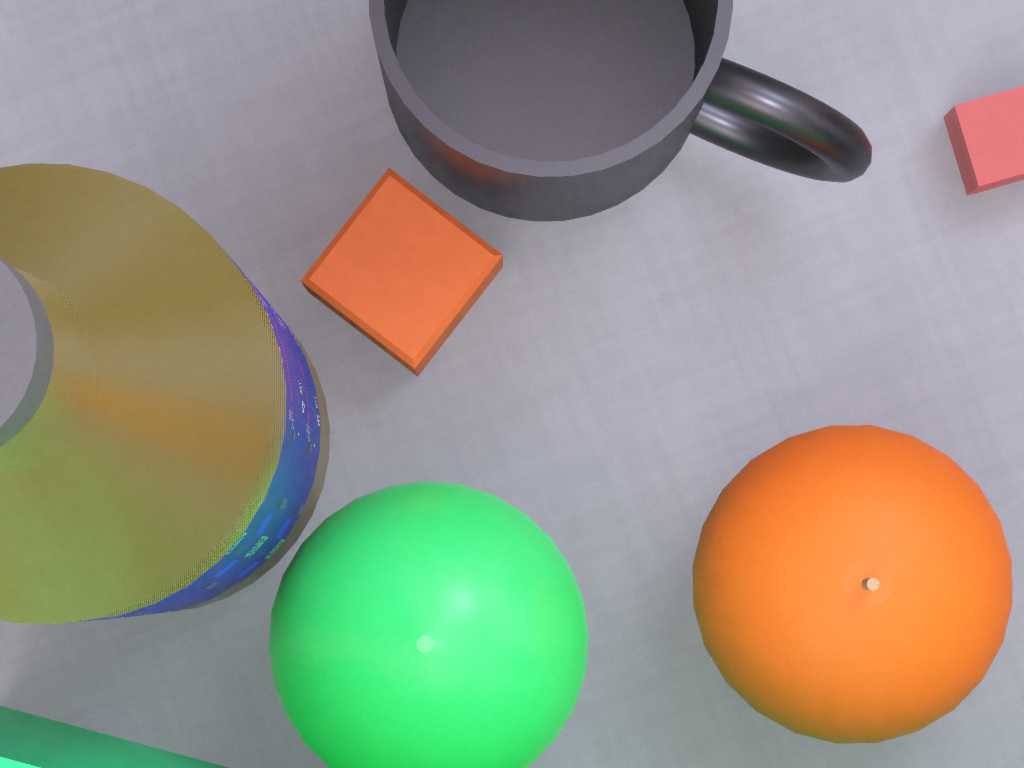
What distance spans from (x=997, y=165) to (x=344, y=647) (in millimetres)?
178

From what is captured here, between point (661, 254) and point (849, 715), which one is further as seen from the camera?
point (661, 254)

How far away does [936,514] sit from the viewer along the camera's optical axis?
26.90 inches

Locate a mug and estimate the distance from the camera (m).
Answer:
[588, 100], 0.741 m

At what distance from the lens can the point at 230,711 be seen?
73.7 cm

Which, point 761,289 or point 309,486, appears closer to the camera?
point 309,486

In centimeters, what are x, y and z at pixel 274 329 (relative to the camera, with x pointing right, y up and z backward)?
(-4.2, 1.0, -59.5)

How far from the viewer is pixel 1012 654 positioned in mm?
738

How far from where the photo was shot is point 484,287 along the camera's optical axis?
2.405ft

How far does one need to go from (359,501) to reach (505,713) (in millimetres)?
55

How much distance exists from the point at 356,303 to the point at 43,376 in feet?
0.87

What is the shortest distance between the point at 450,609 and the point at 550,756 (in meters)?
0.08

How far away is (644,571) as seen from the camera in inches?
29.08

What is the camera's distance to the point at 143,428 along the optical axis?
517 mm

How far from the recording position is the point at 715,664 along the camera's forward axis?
2.330 ft

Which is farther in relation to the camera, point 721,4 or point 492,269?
point 492,269

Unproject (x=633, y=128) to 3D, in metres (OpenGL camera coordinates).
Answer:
(0.027, 0.056, -0.740)

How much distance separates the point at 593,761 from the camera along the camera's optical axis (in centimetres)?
73.6
